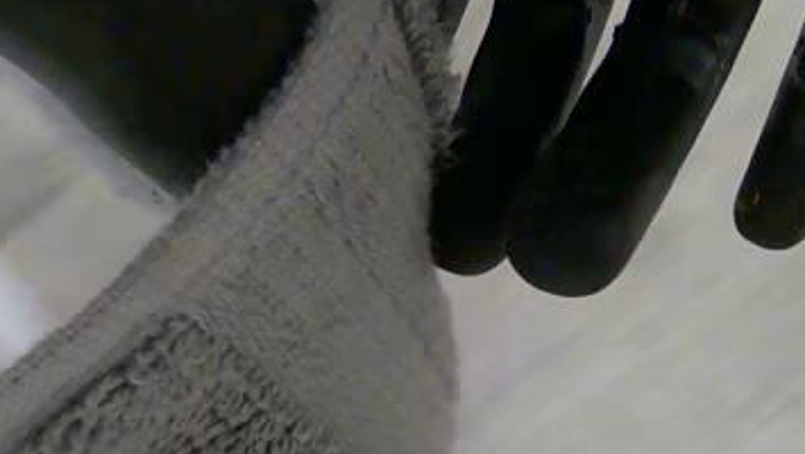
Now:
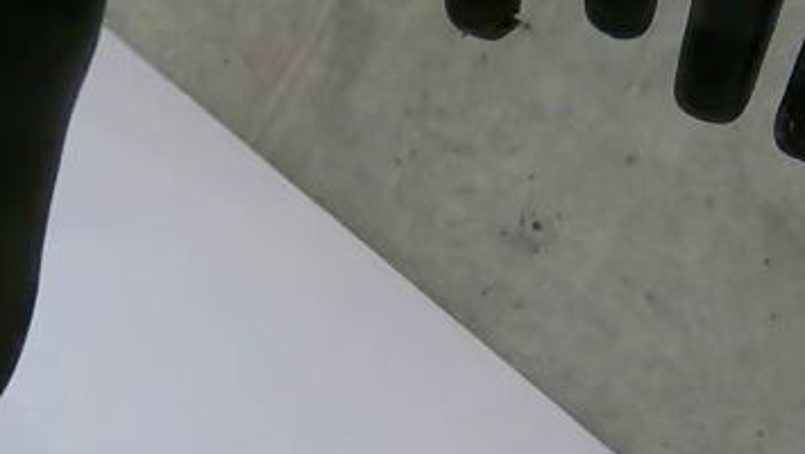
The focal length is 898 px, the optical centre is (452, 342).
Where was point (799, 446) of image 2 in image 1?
out of view
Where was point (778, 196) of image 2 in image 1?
out of view
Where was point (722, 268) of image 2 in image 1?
out of view
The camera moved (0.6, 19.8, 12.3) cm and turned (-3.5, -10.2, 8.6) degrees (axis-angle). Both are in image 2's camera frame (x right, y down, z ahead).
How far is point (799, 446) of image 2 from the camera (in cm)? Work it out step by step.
Same point in image 1: out of view, so can't triangulate
Depth ≈ 48.6 cm
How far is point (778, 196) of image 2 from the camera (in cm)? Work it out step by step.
Same point in image 1: out of view, so can't triangulate
Depth ≈ 48.3 cm
